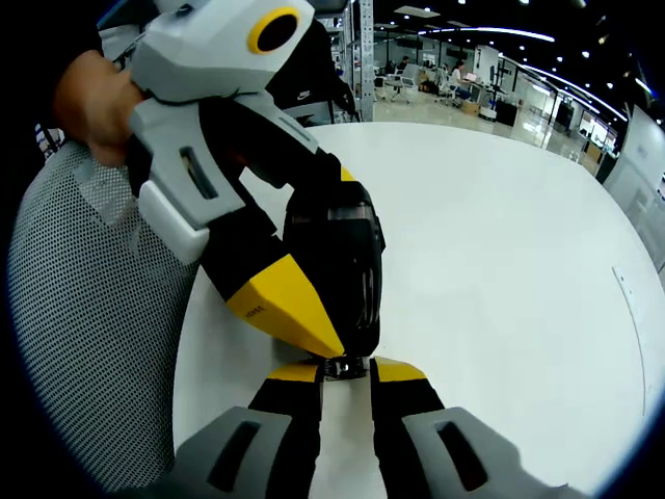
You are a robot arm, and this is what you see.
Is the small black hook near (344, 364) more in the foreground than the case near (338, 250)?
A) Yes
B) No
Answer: B)
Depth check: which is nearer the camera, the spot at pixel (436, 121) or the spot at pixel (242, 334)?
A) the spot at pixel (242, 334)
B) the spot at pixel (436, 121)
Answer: A)
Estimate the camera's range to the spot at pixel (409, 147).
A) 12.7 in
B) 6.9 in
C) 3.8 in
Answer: A)
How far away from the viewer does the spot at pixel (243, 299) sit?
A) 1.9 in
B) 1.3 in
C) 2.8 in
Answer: C)
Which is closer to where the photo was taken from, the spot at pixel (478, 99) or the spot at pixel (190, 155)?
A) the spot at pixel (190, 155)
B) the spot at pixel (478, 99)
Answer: A)
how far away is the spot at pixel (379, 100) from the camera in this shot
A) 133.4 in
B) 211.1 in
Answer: A)
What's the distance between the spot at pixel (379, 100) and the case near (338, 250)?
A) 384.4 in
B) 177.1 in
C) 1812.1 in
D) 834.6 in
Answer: B)
